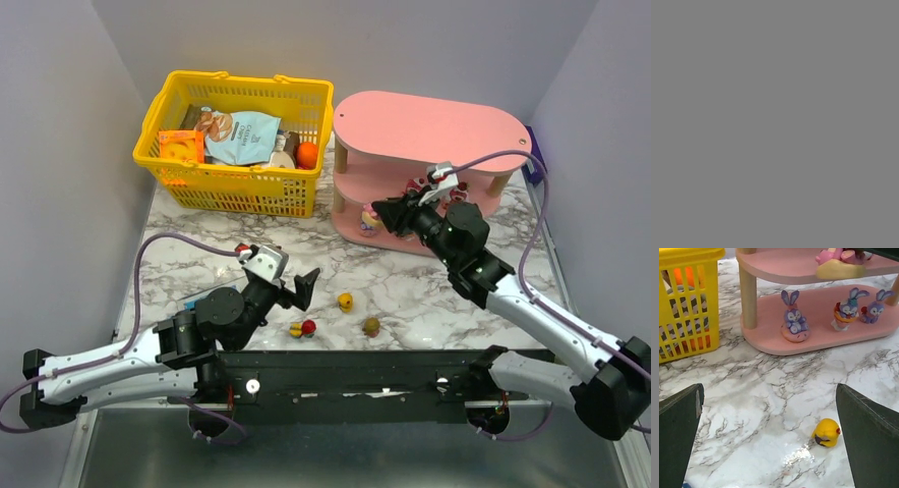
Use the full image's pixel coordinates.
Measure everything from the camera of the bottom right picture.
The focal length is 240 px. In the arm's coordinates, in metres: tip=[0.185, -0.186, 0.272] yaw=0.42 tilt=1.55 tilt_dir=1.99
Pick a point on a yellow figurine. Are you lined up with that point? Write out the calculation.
Yellow figurine: at (827, 432)
Going straight down, the gripper lands at: (762, 482)
Offset right in the image ~ 0.093 m
Offset up in the image ~ 0.058 m
Image right, in the arm's axes = (cos(yaw), sin(yaw)) = (cos(0.42), sin(0.42)) = (0.913, 0.408)
Image up, in the arm's axes = (-sin(yaw), cos(yaw)) = (-0.408, 0.913)
Move = offset right * image right + offset up * image up = 0.093 * (0.913, 0.408) + 0.058 * (-0.408, 0.913) = (0.061, 0.091) m
New position = tip + move = (0.185, -0.186) + (0.061, 0.091) = (0.246, -0.095) m
Distance to move = sqrt(0.061**2 + 0.091**2) = 0.110 m
Lined up (within 0.02 m)? 0.110 >= 0.02, so no
